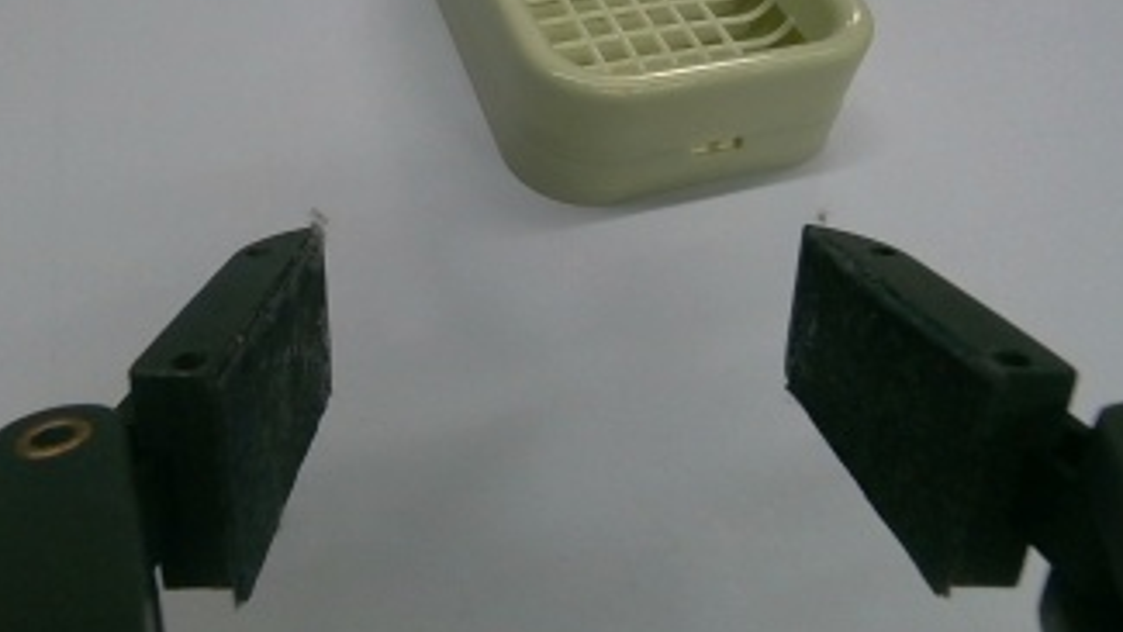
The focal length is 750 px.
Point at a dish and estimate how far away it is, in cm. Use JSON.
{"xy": [640, 1], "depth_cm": 20.1}
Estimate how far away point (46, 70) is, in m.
0.194
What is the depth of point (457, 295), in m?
0.157
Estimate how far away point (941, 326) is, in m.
0.075
